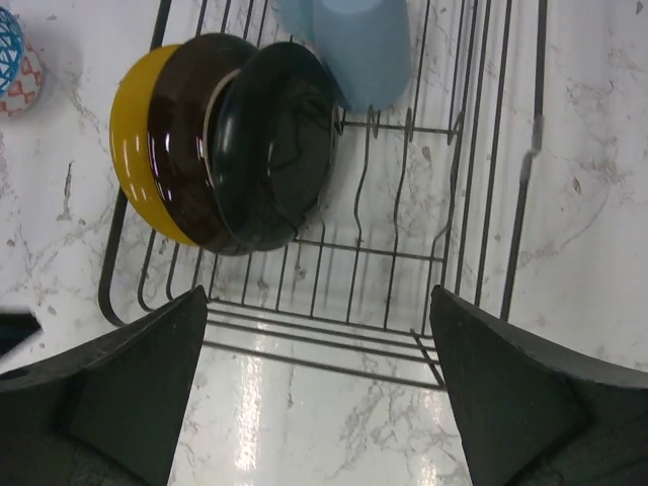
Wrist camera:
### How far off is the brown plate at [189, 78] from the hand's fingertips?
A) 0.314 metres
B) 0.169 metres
B) 0.169 metres

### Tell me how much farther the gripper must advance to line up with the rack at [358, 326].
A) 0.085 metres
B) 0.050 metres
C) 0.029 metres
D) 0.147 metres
A) 0.085 metres

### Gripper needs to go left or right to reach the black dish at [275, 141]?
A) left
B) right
A) left

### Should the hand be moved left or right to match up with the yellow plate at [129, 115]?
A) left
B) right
A) left

